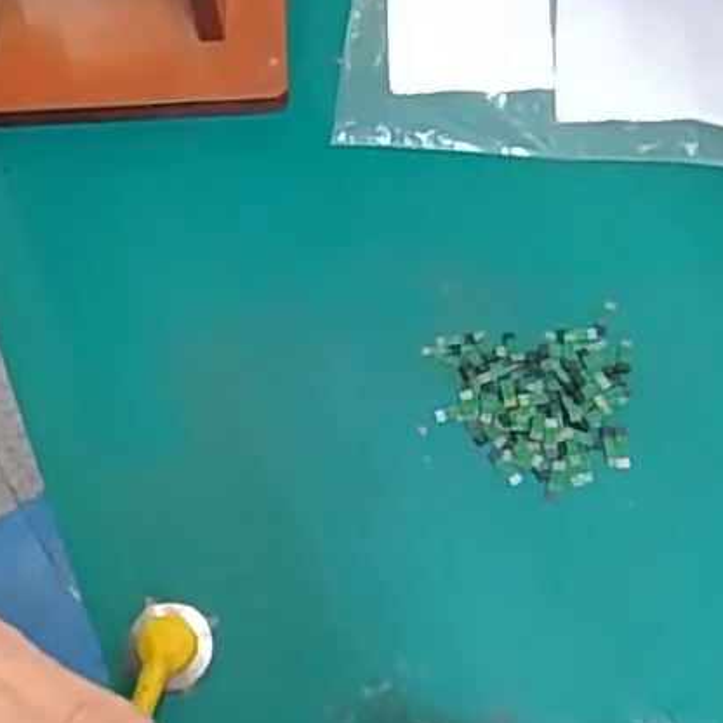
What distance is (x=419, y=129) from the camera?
0.378m

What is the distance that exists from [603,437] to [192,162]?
171 millimetres

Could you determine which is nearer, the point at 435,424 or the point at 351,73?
the point at 435,424

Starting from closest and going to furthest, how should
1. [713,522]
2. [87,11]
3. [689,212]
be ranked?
[713,522] → [689,212] → [87,11]

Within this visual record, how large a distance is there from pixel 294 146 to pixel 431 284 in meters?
0.072

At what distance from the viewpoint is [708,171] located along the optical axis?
36.7cm

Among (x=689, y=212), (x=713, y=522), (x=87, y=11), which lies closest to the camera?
(x=713, y=522)

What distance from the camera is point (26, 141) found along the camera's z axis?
0.386 metres

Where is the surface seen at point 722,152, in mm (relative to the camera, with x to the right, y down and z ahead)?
(123, -72, 368)

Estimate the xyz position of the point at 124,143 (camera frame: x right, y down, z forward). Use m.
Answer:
(-0.086, -0.079, 0.382)

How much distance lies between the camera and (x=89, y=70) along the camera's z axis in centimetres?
40.2

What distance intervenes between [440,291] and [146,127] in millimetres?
124

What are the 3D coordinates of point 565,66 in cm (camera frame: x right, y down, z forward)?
(7.4, -10.7, 38.8)

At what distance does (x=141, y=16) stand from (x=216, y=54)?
0.037 m

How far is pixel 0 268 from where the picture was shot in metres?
0.365

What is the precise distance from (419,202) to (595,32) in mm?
97

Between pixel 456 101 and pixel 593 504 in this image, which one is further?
pixel 456 101

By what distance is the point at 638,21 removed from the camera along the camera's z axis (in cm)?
39.2

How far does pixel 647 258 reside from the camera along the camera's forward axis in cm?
35.5

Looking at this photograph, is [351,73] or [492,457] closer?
[492,457]

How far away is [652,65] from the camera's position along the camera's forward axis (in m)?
0.382

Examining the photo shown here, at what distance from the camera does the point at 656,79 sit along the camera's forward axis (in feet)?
1.245

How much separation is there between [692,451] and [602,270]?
2.60 inches
